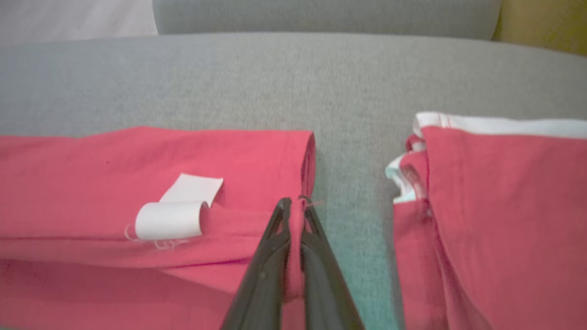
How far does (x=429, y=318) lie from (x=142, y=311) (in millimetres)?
148

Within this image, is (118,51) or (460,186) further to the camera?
(118,51)

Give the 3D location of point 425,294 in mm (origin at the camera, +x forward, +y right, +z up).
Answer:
(106, 63, -62)

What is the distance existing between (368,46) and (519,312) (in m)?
0.228

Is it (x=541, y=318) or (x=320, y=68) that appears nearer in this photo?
(x=541, y=318)

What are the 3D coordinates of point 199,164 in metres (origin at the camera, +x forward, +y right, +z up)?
(0.151, -0.061, 0.000)

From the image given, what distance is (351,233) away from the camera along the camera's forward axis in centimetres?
14.0

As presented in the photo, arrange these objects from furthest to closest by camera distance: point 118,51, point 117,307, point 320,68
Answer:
point 118,51
point 320,68
point 117,307

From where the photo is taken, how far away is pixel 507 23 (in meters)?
0.350

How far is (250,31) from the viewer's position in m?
0.378

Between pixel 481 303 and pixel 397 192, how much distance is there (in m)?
0.075

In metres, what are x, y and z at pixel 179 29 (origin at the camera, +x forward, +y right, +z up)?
(0.397, -0.188, 0.223)

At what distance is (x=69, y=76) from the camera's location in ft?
0.783

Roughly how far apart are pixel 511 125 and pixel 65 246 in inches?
9.88

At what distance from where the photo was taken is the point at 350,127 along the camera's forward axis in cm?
17.7

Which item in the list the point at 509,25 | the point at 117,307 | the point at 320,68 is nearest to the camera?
the point at 117,307

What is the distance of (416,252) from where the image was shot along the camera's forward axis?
114 mm

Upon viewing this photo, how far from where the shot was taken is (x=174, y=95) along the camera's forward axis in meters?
0.207

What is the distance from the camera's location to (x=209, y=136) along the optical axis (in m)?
0.161

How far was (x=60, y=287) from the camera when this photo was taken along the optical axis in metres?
0.128

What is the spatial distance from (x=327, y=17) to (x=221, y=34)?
0.166 m

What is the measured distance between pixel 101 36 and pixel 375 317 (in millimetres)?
1254

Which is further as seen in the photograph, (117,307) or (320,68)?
(320,68)
